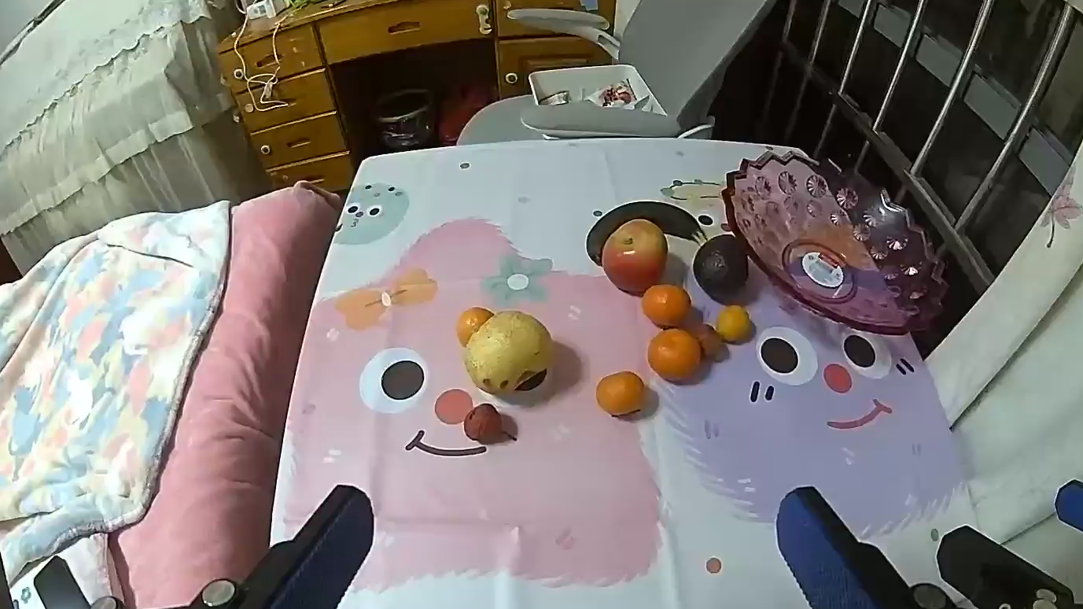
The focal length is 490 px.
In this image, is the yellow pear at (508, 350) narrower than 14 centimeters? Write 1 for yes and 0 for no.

1

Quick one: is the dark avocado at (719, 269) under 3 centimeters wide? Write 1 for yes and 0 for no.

0

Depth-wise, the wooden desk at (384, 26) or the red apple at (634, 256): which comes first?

The red apple.

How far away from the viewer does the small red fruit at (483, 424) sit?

37.4 centimeters.

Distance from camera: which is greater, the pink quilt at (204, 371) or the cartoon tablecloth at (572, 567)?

The pink quilt.

